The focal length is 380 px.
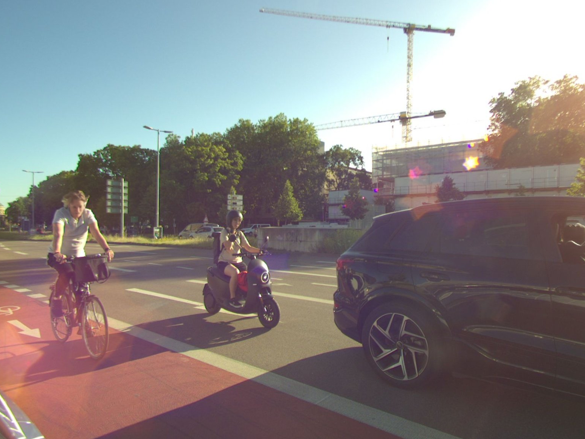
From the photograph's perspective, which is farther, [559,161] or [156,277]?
[559,161]

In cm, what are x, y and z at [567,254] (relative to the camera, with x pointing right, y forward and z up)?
(193, 259, -24)

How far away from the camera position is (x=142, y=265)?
564 inches

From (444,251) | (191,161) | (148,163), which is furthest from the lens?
(148,163)

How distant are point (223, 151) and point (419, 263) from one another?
6504 centimetres

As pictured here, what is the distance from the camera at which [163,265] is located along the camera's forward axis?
14.2 m

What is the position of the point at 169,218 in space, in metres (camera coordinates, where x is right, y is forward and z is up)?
(-21.88, 67.72, 0.08)

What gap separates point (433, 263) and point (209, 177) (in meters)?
61.1

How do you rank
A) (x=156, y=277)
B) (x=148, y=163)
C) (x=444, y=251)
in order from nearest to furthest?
1. (x=444, y=251)
2. (x=156, y=277)
3. (x=148, y=163)

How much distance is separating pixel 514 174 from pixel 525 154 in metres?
10.2

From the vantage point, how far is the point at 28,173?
162ft

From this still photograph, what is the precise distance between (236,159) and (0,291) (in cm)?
6038

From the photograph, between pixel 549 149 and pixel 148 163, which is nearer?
pixel 549 149

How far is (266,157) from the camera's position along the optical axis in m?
78.7

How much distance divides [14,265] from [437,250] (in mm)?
16961

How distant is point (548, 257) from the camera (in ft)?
8.94

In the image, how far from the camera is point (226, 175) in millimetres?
69239

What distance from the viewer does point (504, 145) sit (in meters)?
57.2

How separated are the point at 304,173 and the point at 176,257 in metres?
63.1

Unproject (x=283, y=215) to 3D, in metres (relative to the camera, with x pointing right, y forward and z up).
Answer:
(-1.07, 41.76, 0.44)

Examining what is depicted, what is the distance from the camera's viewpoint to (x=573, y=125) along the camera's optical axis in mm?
45622

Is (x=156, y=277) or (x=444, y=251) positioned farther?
(x=156, y=277)

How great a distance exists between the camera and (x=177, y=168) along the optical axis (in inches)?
2628
